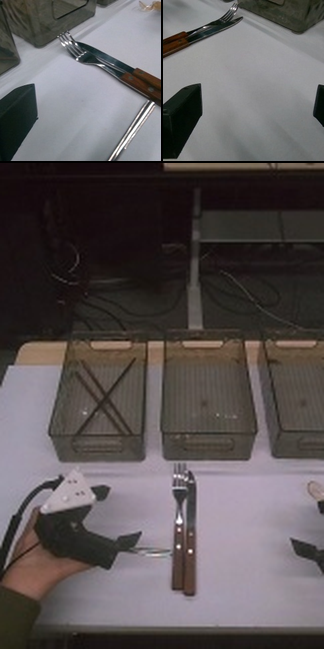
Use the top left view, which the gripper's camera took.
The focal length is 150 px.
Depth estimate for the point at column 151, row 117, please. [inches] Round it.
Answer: 6
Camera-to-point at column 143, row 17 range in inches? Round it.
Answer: 12
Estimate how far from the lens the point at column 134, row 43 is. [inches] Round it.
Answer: 9
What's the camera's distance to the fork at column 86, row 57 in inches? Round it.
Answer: 8
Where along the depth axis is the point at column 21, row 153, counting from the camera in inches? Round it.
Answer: 5
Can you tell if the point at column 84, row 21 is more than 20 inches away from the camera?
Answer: no
